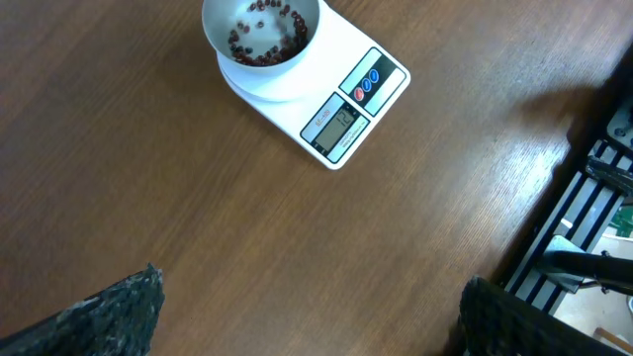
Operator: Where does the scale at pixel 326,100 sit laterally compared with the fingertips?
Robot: right 1.1cm
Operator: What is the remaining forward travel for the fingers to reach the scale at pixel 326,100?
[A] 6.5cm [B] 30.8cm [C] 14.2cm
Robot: B
